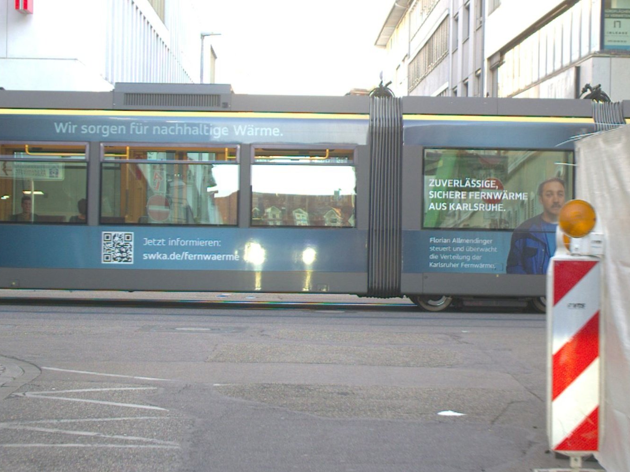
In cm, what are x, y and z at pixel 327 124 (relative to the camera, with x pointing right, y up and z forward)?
(20, 169, 2462)

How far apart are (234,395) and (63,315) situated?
34.8 ft

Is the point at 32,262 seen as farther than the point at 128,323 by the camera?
Yes

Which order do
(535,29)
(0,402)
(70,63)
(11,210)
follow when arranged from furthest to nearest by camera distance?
(535,29), (70,63), (11,210), (0,402)

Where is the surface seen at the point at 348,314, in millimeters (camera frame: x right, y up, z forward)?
(513, -1195, 24655)

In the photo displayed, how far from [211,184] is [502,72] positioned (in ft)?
94.0

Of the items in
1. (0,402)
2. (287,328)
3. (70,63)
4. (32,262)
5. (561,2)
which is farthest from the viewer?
(561,2)

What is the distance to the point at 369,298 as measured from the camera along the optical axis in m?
24.4

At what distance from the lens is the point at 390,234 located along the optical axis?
965 inches

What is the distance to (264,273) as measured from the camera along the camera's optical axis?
24.4m

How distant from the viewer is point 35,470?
956 cm

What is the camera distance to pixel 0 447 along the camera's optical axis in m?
10.5

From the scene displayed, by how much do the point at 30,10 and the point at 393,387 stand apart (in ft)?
73.7

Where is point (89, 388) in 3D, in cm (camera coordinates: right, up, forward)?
(-195, -131, 1391)

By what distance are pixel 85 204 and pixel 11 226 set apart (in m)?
1.18

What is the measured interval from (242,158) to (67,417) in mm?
15382

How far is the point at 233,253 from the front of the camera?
24.5m

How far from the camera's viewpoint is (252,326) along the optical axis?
2245 cm

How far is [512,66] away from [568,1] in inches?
465

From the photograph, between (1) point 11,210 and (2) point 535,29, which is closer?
(1) point 11,210

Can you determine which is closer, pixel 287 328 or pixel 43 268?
pixel 287 328

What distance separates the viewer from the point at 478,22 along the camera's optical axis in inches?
2476

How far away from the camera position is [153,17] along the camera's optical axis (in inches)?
1925
